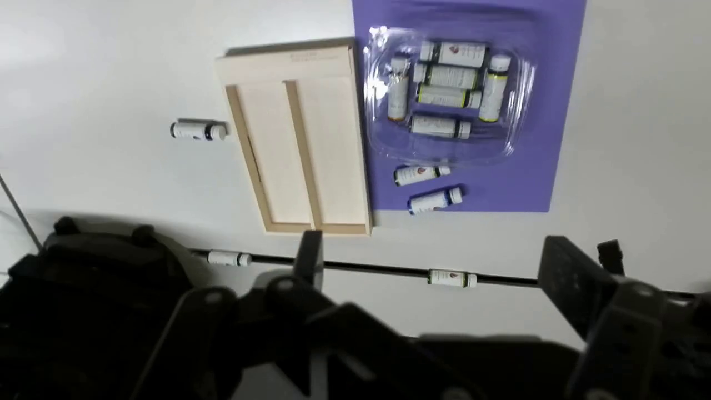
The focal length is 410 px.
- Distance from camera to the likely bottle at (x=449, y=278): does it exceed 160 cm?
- no
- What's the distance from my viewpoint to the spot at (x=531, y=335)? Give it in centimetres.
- Close to 73.7 cm.
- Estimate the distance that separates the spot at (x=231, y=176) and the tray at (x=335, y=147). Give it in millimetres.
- It's about 183 mm.
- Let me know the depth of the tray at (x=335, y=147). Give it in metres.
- Somewhere near 0.596 m.
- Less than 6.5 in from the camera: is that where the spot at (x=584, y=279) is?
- yes
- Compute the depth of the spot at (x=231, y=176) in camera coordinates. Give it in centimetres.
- Close to 65.5 cm.
